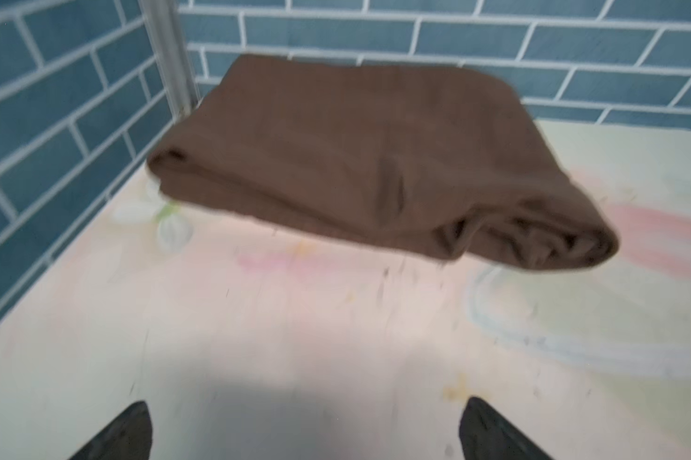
The lateral correction needed for the trousers near (x=353, y=157) is to the right.
Looking through the wrist camera, the vertical separation between the gripper's forward line and the trousers near (x=353, y=157) is 14 mm up.
From the lens, the trousers near (x=353, y=157) is about 264 mm away.
